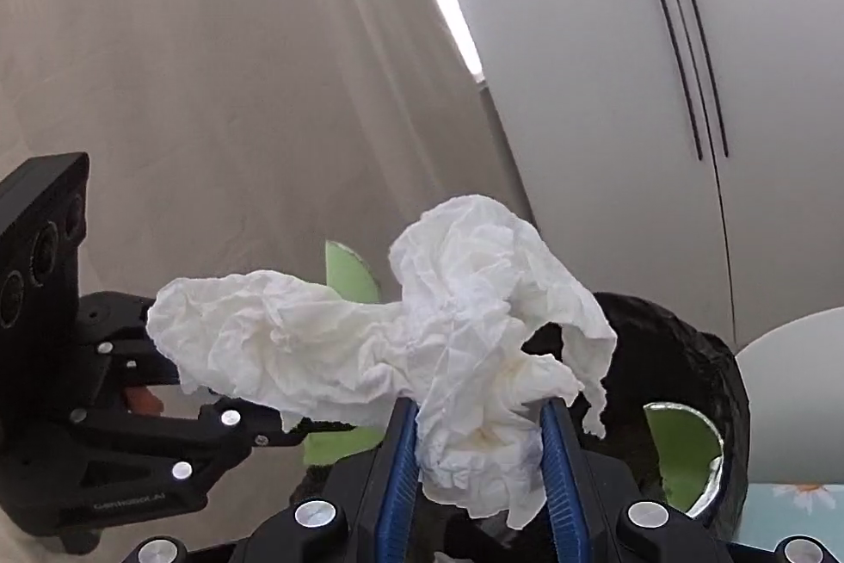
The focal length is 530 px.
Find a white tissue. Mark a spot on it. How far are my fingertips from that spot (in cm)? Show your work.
Where the fingertips would meet: at (475, 429), depth ≈ 12.9 cm
White tissue: at (269, 337), depth ≈ 13.5 cm
Forward = object depth - fingertip depth = 13.5 - 12.9 = 0.6 cm
Right of the fingertips ≈ -5.5 cm
Down from the fingertips ≈ -2.2 cm
Straight-line distance = √(forward² + right² + down²) = √(0.6² + (-5.5)² + (-2.2)²) = 6.0 cm
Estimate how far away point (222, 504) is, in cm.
61.1
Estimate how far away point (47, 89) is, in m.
0.427
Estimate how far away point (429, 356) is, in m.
0.122
